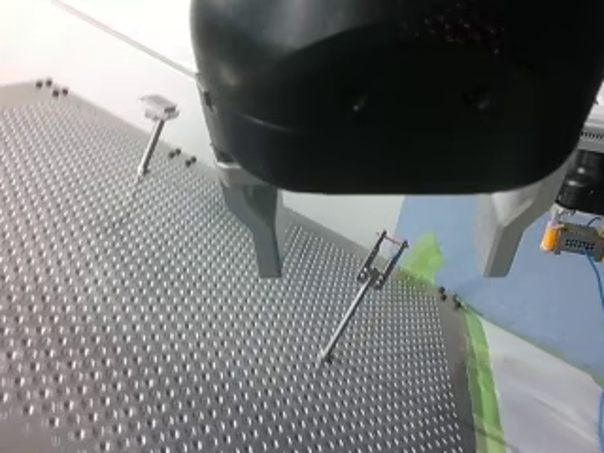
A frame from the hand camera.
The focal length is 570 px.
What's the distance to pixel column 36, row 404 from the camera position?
Roughly 42.8 centimetres.
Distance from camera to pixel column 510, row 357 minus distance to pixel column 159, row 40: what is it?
Something like -60.9 centimetres.
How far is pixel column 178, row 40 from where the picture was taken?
About 155.6 centimetres.
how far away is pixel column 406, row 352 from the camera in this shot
Depth: 75.6 centimetres.
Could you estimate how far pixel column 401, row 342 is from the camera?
About 77.5 centimetres from the camera.
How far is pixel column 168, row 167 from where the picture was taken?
The camera is 94.0 centimetres from pixel column 168, row 167.
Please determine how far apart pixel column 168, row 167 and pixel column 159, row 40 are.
Around 70.3 centimetres, point to point.
